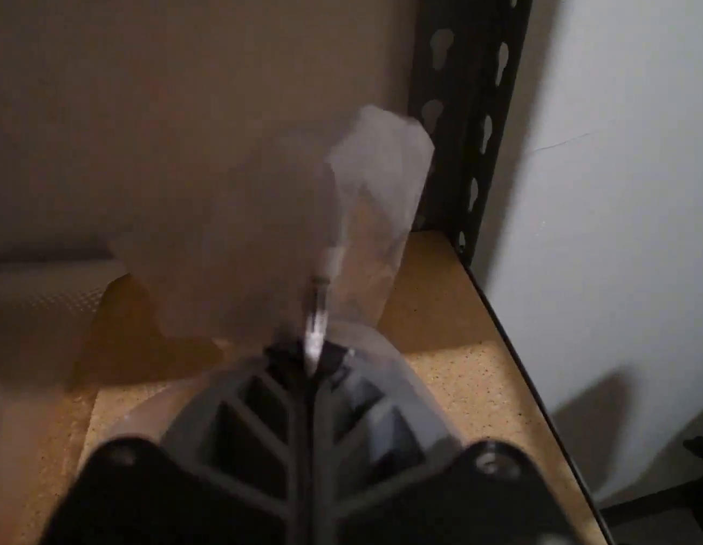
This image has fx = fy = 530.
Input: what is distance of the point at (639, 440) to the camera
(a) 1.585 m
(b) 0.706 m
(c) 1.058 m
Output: (b) 0.706 m
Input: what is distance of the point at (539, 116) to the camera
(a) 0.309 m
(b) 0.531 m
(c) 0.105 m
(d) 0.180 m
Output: (a) 0.309 m
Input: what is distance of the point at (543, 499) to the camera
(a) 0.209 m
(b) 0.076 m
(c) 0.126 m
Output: (b) 0.076 m
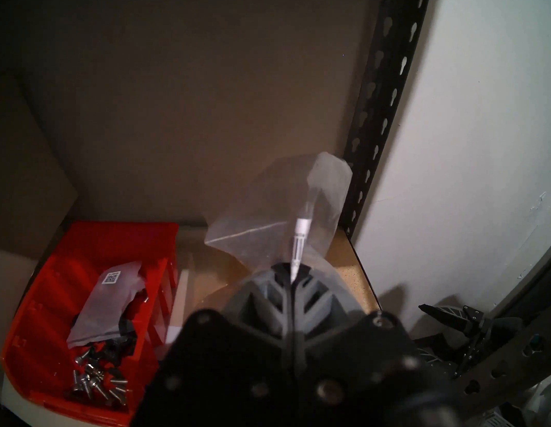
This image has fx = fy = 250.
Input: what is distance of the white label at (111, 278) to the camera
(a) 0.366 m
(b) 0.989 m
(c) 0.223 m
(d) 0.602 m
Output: (c) 0.223 m
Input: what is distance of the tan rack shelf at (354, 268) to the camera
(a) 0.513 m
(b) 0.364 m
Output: (b) 0.364 m
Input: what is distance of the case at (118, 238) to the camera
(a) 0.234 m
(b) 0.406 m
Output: (a) 0.234 m
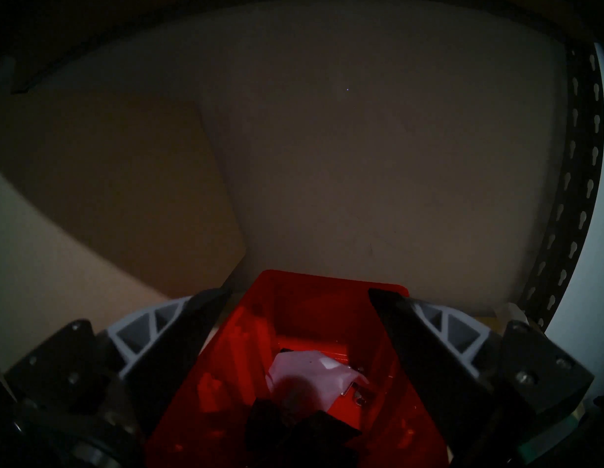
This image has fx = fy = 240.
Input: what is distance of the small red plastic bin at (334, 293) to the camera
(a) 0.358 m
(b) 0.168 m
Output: (b) 0.168 m
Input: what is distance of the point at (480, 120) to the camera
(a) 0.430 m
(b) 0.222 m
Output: (b) 0.222 m
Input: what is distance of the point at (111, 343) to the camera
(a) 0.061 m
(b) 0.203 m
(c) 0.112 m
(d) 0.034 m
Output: (a) 0.061 m
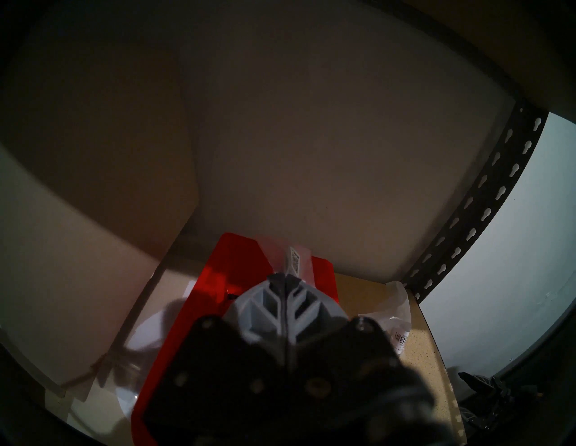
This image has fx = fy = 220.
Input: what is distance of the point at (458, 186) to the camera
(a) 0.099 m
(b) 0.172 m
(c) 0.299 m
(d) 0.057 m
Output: (c) 0.299 m
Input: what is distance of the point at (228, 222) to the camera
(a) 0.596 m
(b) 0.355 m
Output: (b) 0.355 m
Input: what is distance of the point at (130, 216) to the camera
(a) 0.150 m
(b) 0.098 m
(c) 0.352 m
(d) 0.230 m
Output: (a) 0.150 m
